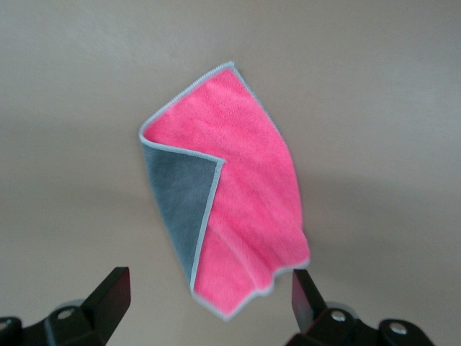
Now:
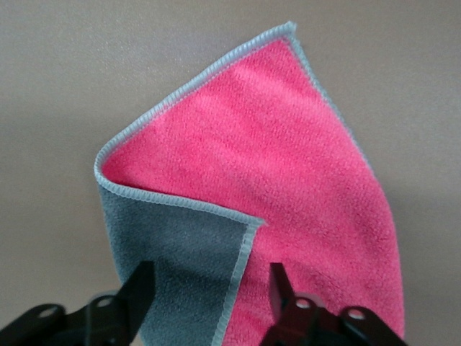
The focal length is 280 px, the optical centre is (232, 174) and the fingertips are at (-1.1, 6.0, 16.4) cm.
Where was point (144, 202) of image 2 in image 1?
[164, 151]
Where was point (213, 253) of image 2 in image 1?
[200, 178]
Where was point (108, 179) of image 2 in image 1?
[147, 140]
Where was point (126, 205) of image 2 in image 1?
[156, 152]
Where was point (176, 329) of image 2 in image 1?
[183, 218]
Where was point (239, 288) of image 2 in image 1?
[214, 196]
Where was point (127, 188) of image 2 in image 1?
[156, 144]
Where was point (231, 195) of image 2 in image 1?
[208, 148]
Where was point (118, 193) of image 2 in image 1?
[152, 146]
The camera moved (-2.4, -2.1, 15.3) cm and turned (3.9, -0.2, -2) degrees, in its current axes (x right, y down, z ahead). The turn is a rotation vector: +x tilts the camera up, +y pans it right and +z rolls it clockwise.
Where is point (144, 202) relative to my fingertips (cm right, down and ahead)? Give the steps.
Same point in image 1: (164, 151)
Lens distortion: small
With the camera's turn undone = (164, 151) rotated by (-3.9, 0.2, 2) degrees = (166, 168)
Parallax in y = 168 - 202 = -34 px
Pixels from centre = 168 - 174 = -6 px
Depth = (focal length * move down - pixels from centre * move ahead) / parallax = (280 * (-2.1) - (-6) * 15.3) / (-34) = (-588 - (-91.8)) / (-34) = -496.2 / (-34) = 14.6 cm
Right of the camera = (x - centre x) * depth / focal length = (144 - 232) * 14.6 / 280 = -4.6 cm
Down from the camera = (y - centre y) * depth / focal length = (202 - 174) * 14.6 / 280 = 1.5 cm
Offset = (right, down, depth) - fingertips = (-4.6, 1.5, 14.6) - (-1.1, 6.0, 16.4) = (-3.5, -4.5, -1.8) cm
Between the fingers? no
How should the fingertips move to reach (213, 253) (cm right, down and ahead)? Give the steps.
Same point in image 1: (200, 178)
Lens distortion: small
With the camera's turn undone = (200, 178) rotated by (-3.9, 0.2, 2) degrees = (200, 196)
Parallax in y = 196 - 253 = -57 px
Pixels from centre = 196 - 174 = 22 px
Depth = (focal length * move down - pixels from centre * move ahead) / parallax = (280 * (-2.1) - 22 * 15.3) / (-57) = (-588 - 336.6) / (-57) = -924.6 / (-57) = 16.2 cm
Right of the camera = (x - centre x) * depth / focal length = (213 - 232) * 16.2 / 280 = -1.1 cm
Down from the camera = (y - centre y) * depth / focal length = (253 - 174) * 16.2 / 280 = 4.6 cm
Offset = (right, down, depth) - fingertips = (-1.1, 4.6, 16.2) - (-1.1, 6.0, 16.4) = (0.0, -1.4, -0.2) cm
Between the fingers? maybe
